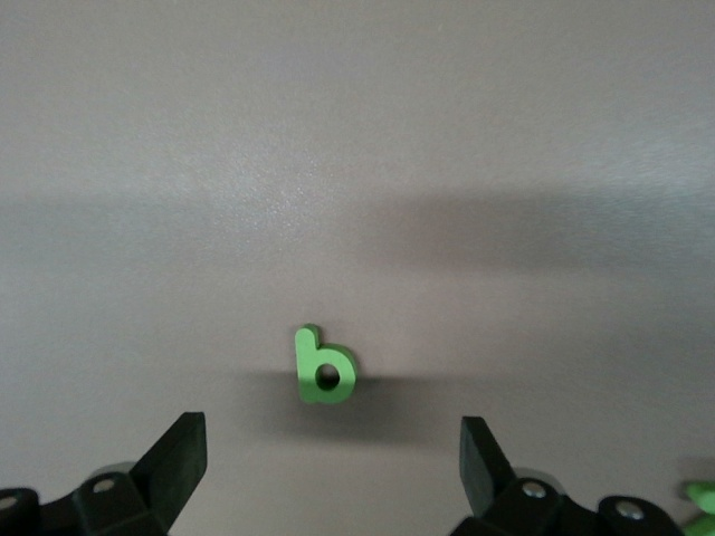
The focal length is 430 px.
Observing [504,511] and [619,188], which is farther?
[619,188]

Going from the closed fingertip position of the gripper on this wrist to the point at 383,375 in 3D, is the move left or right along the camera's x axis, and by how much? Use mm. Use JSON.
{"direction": "right", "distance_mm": 20}

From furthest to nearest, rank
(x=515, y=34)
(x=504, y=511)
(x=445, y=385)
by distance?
(x=445, y=385) > (x=515, y=34) > (x=504, y=511)

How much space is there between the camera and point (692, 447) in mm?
177

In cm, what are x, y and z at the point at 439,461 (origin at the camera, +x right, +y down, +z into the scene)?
(3.5, 8.3, 19.0)

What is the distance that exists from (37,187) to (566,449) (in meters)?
0.259

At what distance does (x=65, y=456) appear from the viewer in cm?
21.1

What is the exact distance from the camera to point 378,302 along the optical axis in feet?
0.599

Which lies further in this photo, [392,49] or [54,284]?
[54,284]

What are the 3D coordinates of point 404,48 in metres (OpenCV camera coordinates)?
(0.017, -0.087, 0.166)

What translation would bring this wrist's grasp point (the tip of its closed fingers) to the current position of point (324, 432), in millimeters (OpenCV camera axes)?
(-6, 10, 30)

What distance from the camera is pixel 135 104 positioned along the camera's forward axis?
0.181m

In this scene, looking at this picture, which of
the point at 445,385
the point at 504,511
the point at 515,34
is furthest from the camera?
the point at 445,385

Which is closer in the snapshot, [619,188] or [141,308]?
[619,188]

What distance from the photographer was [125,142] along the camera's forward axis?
18.4cm

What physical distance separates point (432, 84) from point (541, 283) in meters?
0.089

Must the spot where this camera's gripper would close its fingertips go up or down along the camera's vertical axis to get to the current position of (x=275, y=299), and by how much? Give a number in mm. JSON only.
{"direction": "up", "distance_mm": 51}

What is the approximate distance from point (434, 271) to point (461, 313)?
2.1cm

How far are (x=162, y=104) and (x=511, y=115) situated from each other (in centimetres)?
14.2

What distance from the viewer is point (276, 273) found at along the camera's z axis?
7.30 inches

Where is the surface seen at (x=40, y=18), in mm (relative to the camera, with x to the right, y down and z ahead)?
(-134, -106, 180)

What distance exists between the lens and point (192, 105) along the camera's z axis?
17.9 centimetres

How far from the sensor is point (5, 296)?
20.2cm

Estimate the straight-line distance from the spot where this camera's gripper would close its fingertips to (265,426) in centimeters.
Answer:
4.7

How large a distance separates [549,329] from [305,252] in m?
0.105

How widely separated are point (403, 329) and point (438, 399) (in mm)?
34

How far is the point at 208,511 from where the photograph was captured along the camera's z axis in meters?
0.207
